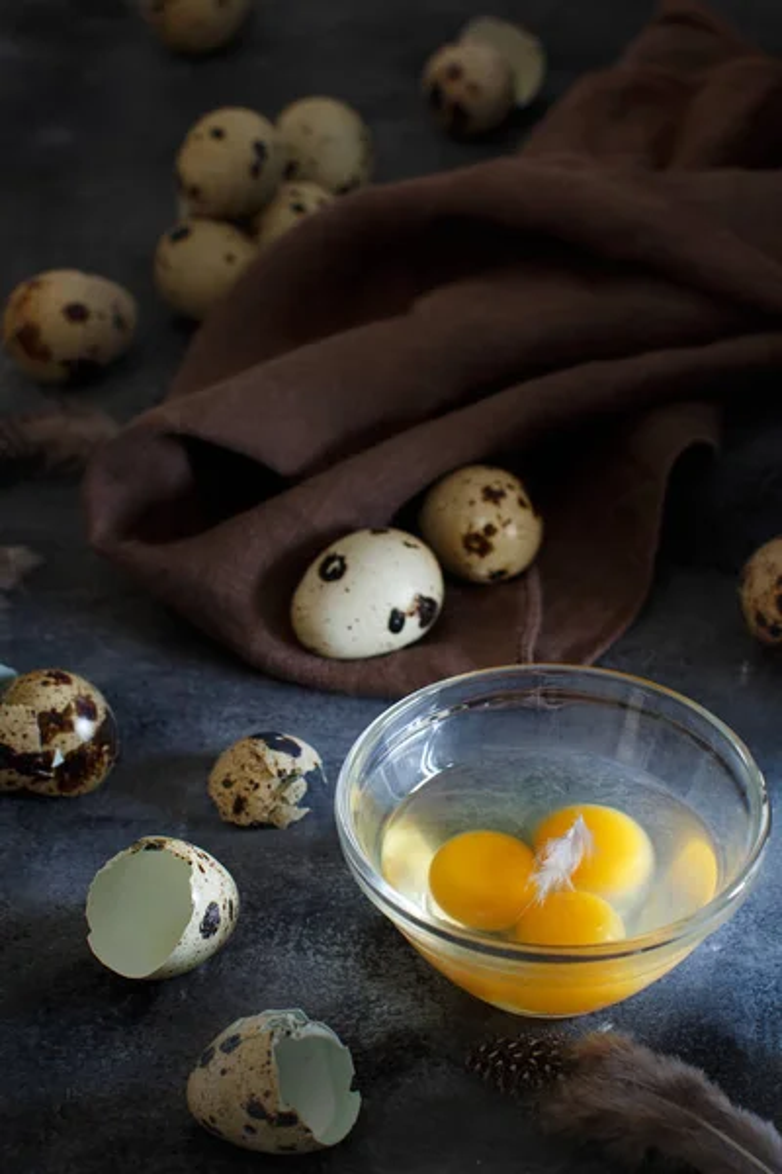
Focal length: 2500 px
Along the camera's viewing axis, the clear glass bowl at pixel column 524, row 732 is 50.8cm out.
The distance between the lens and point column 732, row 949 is 47.8cm.
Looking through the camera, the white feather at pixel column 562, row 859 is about 46.8cm away.
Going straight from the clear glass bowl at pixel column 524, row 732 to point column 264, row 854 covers 5.9cm.
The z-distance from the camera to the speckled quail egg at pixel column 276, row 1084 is 43.0cm.
